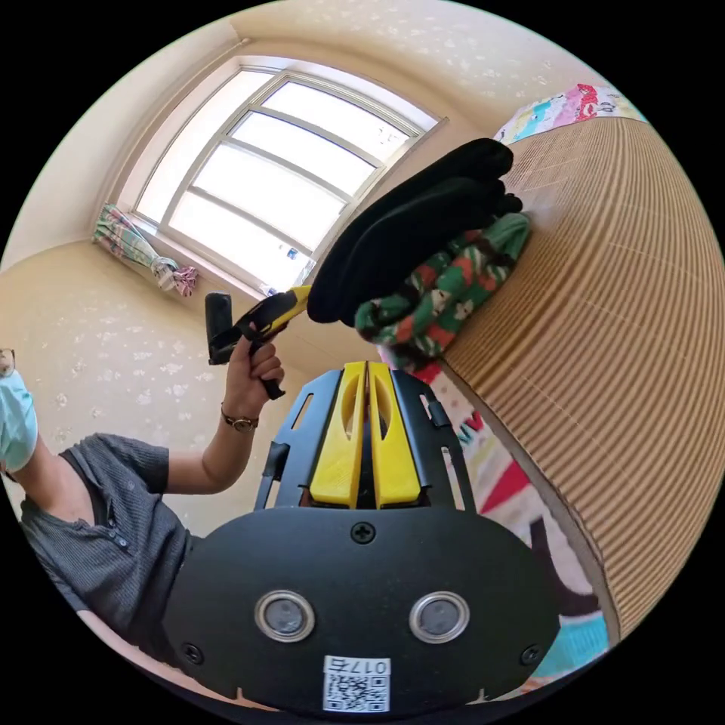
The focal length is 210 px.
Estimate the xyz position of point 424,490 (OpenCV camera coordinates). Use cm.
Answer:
(2.0, 3.8, 6.1)

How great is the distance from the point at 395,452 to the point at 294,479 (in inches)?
1.42

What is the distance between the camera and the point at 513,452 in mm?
150

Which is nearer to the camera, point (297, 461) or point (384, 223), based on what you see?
point (297, 461)

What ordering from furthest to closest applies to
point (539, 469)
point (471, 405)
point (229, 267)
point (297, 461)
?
1. point (229, 267)
2. point (471, 405)
3. point (539, 469)
4. point (297, 461)

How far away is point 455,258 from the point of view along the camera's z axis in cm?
25.7

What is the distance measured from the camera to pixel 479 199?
234 millimetres

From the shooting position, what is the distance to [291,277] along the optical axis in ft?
4.62

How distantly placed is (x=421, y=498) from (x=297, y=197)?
1759mm

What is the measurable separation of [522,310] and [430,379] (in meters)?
0.15

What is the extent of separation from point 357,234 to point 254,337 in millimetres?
196

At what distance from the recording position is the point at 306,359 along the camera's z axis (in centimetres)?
159.5

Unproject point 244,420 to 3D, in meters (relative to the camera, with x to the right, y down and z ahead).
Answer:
(-0.178, 0.073, 0.284)

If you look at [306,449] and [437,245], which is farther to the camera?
[437,245]

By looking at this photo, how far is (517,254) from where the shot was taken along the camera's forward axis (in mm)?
237

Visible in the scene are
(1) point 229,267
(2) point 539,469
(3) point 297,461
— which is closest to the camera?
(3) point 297,461

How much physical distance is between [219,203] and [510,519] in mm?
2060

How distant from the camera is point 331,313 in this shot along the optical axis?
0.31m

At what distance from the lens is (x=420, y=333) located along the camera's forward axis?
10.90 inches

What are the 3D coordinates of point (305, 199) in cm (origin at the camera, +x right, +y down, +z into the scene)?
(-41.1, -121.2, 118.3)

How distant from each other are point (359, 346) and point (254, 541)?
1543 millimetres

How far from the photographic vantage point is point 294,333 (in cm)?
148.0

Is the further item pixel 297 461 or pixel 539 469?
pixel 539 469
